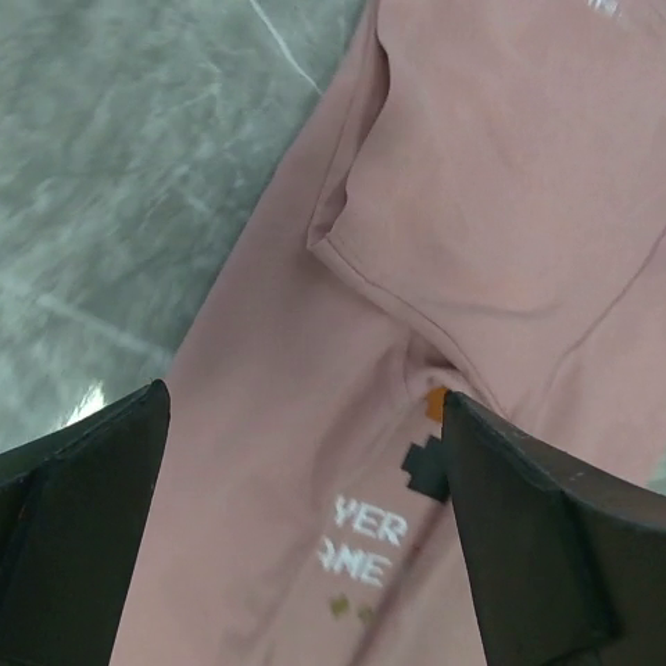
(1) What direction, left or right, puts the gripper in line with the marble @ (82, 149)?
Solution: left
(2) What direction, left or right, puts the gripper in line with the pink fabric @ (514, 208)?
Solution: right
(3) how far ahead of the gripper tips is the marble @ (82, 149) along its axis
Solution: 113 mm
(4) how far forward along the tool axis is the pink fabric @ (514, 208) relative to the finger tips
Solution: 134 mm
